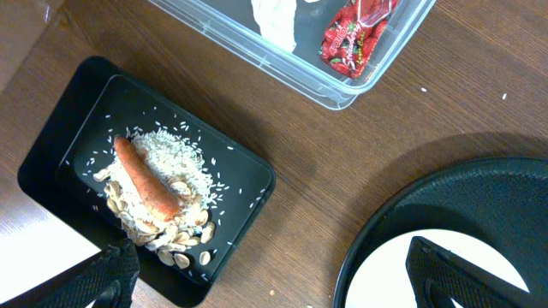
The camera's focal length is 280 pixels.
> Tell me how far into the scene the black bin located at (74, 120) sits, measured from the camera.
35.7 centimetres
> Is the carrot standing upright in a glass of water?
No, the carrot is lying on its side in a black tray.
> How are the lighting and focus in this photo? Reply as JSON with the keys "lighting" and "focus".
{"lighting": "bright enough to see clearly, with soft shadows on the table and a bright white patch at the lower left", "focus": "mostly sharp"}
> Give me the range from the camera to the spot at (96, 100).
36.6 centimetres
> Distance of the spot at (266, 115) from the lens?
34.2 centimetres
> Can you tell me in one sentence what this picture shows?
A wooden table seen from above holds a black tray with a carrot, white rice-like grains and pale flat pieces, a clear plastic container with red packaging inside, and a round dark tray with a white disc in it, with dark gripper fingers at the bottom edge.
